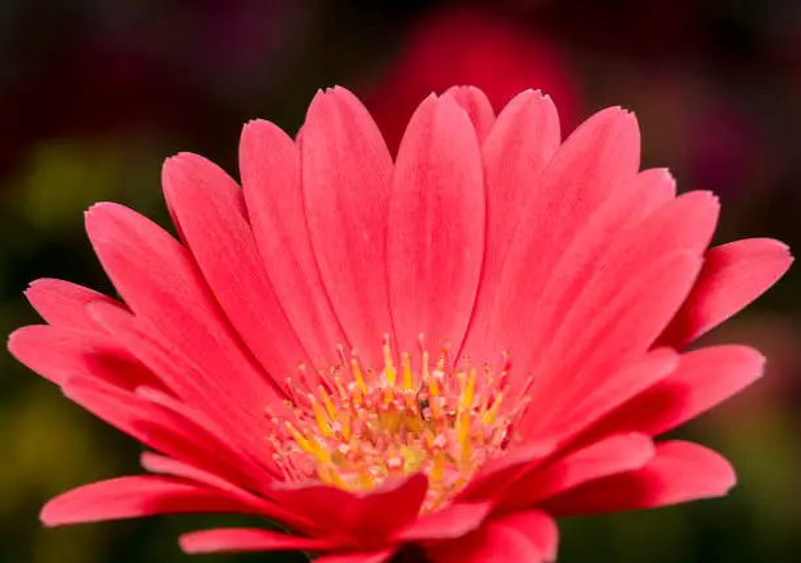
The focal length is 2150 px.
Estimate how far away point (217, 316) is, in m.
0.224
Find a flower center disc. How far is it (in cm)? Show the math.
Position in the image: (397, 423)
Edges: (274, 436), (520, 410)
Size in the image = √((520 − 274)² + (436 − 410)²) = 247 px
Physical size ≈ 2.7 cm
Distance from the camera = focal length × physical size ÷ size in the image = 2150 × 2.7 ÷ 247 = 23.5 cm
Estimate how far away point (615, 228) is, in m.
0.212
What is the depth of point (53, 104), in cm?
34.4
